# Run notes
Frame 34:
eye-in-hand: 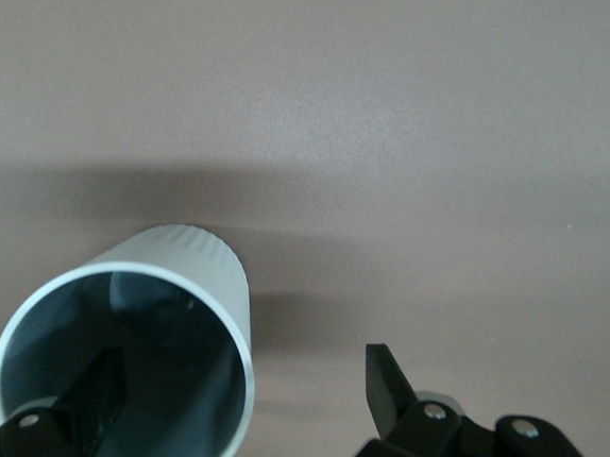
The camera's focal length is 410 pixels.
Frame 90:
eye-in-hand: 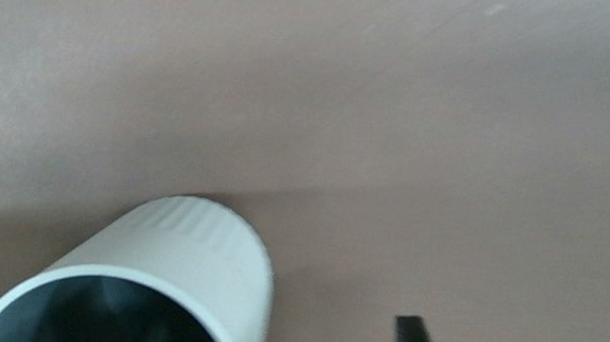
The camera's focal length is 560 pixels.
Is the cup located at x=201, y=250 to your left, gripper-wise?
yes
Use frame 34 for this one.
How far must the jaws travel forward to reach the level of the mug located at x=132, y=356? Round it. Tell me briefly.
0.04 m forward.
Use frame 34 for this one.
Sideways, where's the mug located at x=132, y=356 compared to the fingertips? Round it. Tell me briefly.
For the mug located at x=132, y=356: 0.06 m to the left.
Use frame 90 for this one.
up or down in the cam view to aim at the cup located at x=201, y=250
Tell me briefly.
Up, toward the cup located at x=201, y=250.
